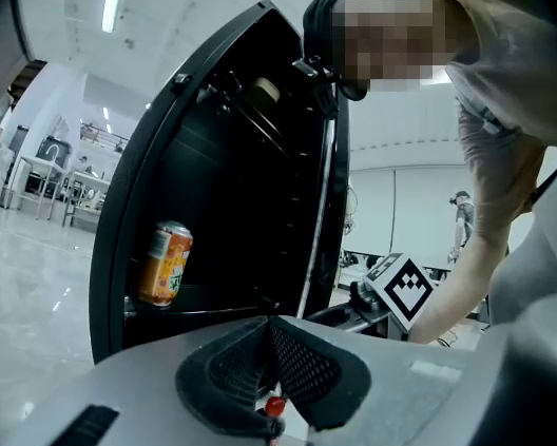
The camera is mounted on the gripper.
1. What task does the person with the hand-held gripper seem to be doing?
They seem to be handling drinks in or around a black shelved unit.
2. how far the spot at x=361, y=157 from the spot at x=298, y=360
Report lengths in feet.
They're about 14.6 feet apart.
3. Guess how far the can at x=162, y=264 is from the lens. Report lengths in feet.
I'd estimate 0.5 feet.
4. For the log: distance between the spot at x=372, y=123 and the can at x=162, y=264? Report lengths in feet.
Looks like 12.9 feet.
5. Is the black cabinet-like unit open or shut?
The black unit is open.
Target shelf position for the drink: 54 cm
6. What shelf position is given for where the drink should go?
54 cm
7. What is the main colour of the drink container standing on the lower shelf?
It is mainly orange.
